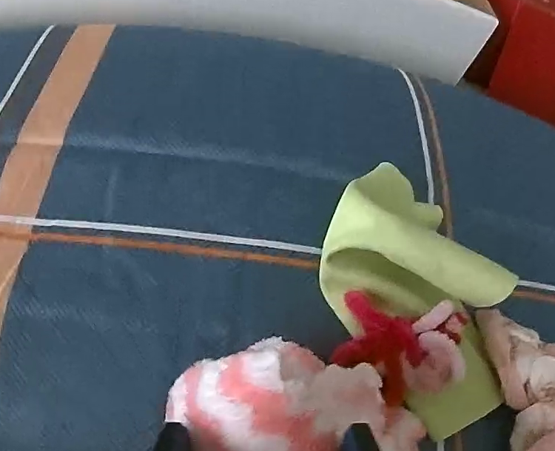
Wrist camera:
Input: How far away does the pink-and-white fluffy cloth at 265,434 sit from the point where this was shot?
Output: 98 mm.
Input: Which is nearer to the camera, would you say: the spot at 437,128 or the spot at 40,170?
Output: The spot at 40,170.
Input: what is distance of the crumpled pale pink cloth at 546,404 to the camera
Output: 152 mm.
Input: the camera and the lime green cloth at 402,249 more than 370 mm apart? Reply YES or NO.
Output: NO.
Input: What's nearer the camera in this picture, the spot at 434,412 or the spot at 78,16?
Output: The spot at 434,412.
